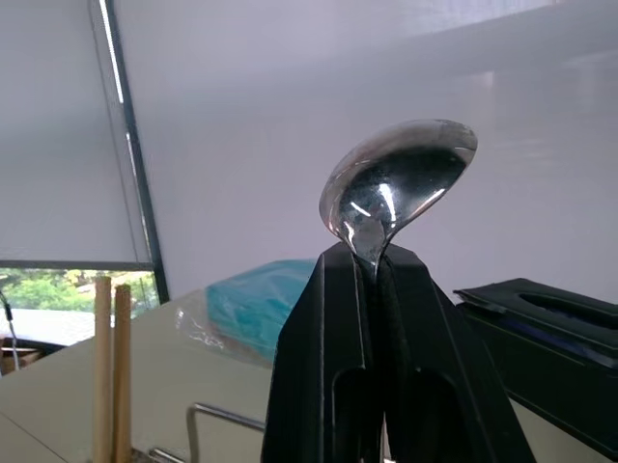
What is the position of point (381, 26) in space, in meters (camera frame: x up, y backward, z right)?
(0.352, -0.646, 0.133)

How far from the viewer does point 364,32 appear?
662 millimetres

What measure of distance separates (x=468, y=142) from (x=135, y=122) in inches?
42.02

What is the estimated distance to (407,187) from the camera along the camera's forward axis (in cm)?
9.2

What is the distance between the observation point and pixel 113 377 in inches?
7.53

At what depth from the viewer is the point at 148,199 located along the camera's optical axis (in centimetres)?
105.6

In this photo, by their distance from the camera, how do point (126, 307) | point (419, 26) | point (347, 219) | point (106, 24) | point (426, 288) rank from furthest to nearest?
point (106, 24), point (419, 26), point (126, 307), point (347, 219), point (426, 288)

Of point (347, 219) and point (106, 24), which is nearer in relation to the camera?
point (347, 219)

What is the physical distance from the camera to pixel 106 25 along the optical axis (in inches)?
36.36

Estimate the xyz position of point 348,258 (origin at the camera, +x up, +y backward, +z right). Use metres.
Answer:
(-0.006, -0.080, 0.009)

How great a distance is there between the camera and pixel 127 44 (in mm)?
947

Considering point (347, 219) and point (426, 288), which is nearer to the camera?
point (426, 288)

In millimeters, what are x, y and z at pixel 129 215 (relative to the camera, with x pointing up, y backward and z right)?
(46, -1063, -490)

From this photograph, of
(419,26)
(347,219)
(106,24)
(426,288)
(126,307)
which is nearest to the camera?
(426,288)

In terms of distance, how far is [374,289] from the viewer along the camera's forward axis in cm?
8.0

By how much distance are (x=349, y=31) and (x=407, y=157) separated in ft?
2.211

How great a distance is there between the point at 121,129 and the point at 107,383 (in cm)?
95.2

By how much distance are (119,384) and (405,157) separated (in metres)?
0.182

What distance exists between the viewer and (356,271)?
75mm

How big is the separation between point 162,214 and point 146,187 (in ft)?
0.290

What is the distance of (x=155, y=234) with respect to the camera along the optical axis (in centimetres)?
108.2

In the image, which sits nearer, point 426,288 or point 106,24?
point 426,288
